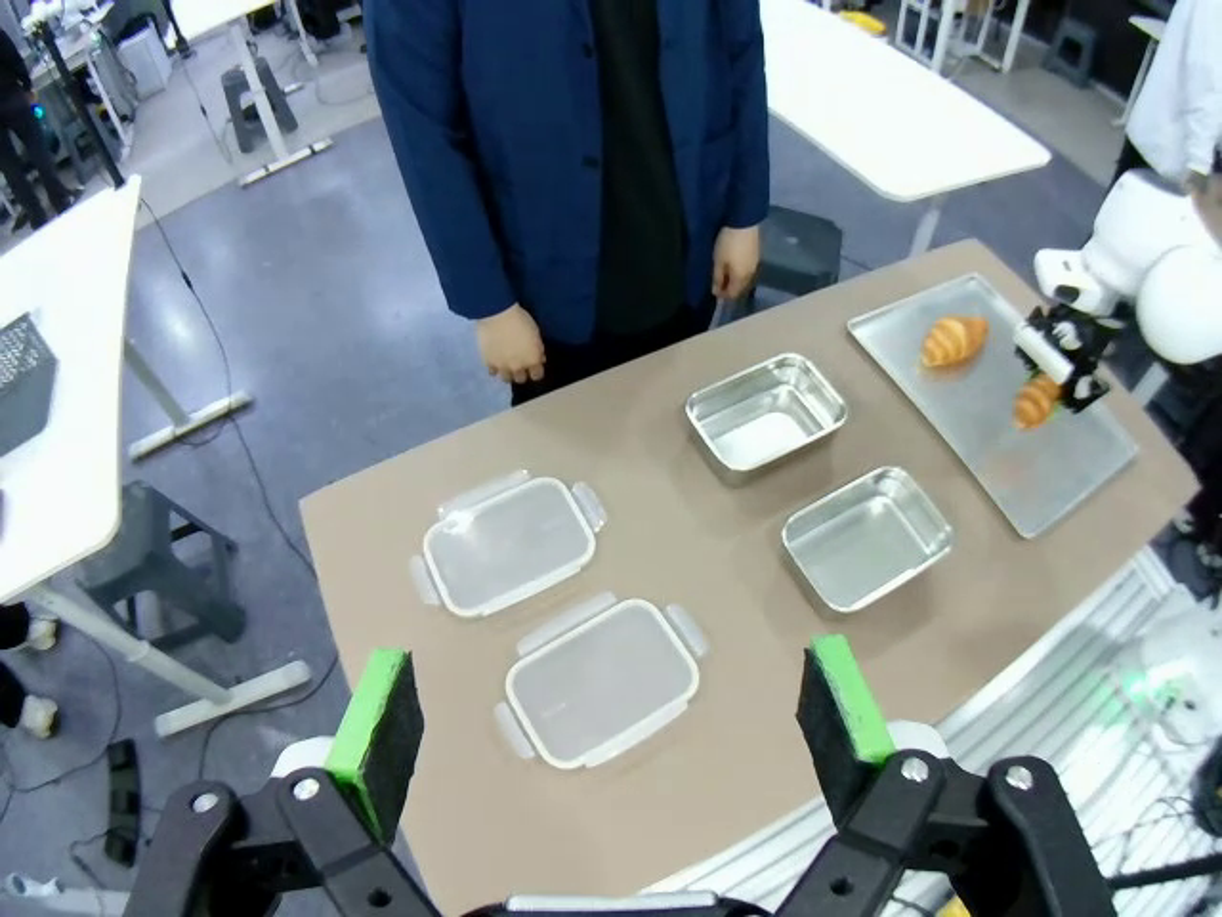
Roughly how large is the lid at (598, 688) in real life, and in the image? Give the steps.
Physical size ≈ 19.4 cm
Endpoints: (524, 731), (682, 642)
Apparent size = √((682 - 524)² + (731 - 642)²) = 181 px
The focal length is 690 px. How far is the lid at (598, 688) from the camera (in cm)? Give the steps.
Depth = focal length × physical size / apparent size = 690 × 19.4 / 181 = 74.0 cm
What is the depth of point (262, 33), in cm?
414.3
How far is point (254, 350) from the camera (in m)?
2.214
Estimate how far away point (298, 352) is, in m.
2.191
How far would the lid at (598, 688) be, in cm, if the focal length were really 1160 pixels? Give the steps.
Depth = focal length × physical size / apparent size = 1160 × 19.4 / 181 = 124.3 cm
